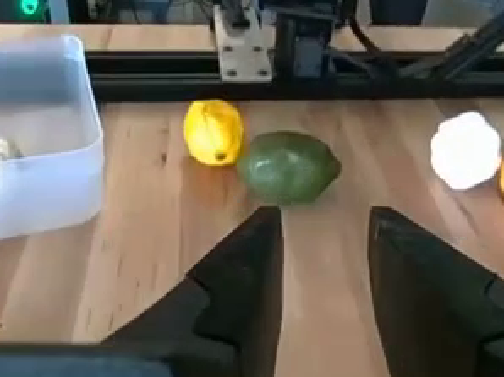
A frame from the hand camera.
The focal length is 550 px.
In relation to the garlic bulb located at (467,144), is the yellow lemon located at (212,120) right or left in the image?
left
Toward the green fruit located at (290,166): must the yellow lemon shift left or right in the frame?
right
Is the width of the garlic bulb over 24 mm?
yep
Would a 30 mm gap between the fingers be wide enough for the green fruit located at (290,166)?
nope
Would the yellow lemon turn out narrow enough for fingers spreading to 30 mm?
nope
